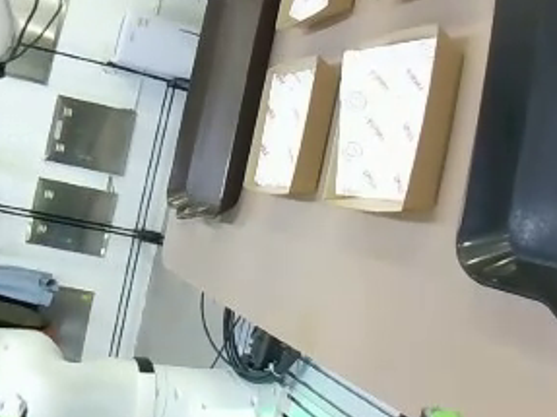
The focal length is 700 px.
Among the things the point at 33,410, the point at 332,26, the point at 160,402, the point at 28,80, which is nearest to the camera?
the point at 332,26

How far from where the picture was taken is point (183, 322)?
3460mm

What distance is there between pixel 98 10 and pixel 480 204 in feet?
12.718

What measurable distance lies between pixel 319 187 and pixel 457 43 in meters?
0.222

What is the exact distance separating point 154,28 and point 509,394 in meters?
3.912

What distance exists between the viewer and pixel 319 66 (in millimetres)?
695

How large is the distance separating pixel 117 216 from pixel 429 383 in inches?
148.23

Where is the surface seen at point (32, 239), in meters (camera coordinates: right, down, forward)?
(-1.420, 0.175, 3.895)

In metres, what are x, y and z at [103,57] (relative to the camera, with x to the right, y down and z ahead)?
(-1.012, -0.894, 3.978)

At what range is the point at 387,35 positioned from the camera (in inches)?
23.20

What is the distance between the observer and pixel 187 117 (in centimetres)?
116.3

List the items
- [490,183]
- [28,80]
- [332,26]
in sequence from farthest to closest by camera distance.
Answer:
[28,80], [332,26], [490,183]

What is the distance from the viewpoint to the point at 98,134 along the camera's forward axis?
4000 mm

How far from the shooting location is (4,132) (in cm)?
376.8

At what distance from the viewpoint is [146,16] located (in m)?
4.002

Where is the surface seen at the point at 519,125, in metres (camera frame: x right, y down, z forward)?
(0.154, -0.054, 0.432)

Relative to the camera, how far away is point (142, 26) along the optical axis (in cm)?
400.2

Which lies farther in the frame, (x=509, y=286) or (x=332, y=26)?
(x=332, y=26)

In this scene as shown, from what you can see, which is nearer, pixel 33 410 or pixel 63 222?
pixel 33 410

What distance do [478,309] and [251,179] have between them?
1.441 feet

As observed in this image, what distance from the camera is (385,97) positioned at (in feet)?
1.892

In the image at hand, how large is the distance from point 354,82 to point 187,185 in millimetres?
522

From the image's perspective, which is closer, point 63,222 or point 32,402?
point 32,402
